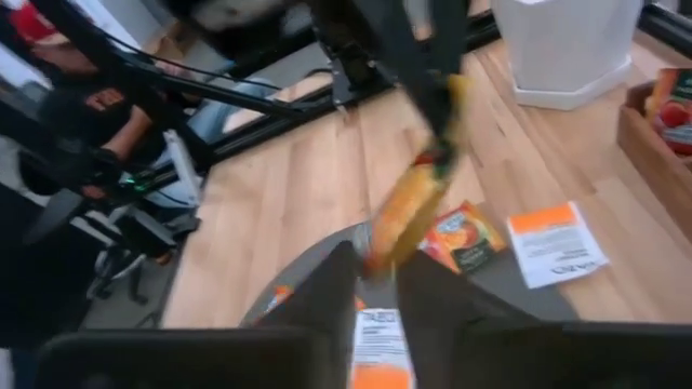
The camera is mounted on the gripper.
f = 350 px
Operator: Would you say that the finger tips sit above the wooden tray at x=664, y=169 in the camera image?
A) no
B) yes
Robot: A) no
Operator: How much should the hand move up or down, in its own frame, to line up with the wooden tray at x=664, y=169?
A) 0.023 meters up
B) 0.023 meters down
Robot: B) 0.023 meters down
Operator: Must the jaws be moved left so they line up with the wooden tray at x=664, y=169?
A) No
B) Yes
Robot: A) No
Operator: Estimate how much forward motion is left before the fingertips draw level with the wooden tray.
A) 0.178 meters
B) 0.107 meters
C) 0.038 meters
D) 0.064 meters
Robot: A) 0.178 meters
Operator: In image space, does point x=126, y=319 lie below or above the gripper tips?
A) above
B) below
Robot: B) below
